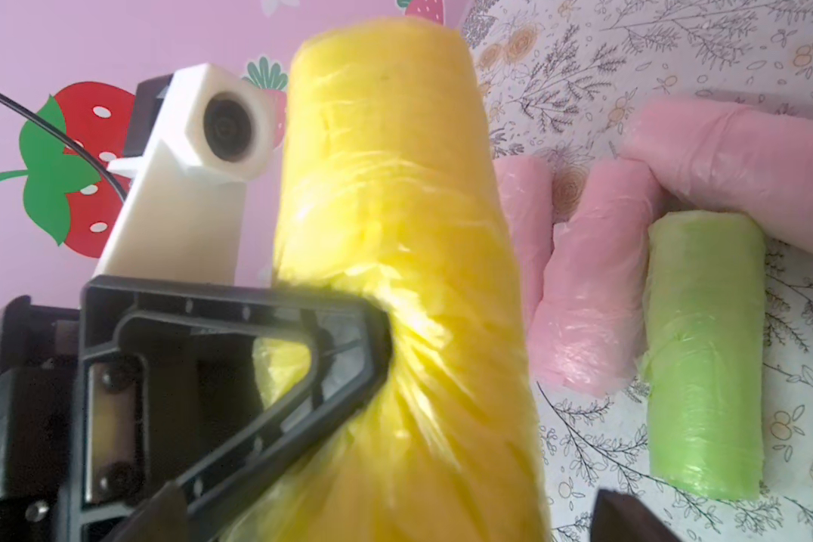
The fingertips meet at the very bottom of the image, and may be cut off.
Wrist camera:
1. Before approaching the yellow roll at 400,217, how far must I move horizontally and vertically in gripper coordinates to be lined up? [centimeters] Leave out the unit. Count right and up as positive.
[0.3, 4.6]
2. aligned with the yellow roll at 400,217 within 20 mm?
no
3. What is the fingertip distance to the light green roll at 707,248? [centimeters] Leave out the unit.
25.6
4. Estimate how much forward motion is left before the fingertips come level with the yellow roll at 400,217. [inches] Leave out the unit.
1.3
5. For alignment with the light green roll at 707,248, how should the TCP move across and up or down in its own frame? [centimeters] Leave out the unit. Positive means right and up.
[17.4, -3.8]
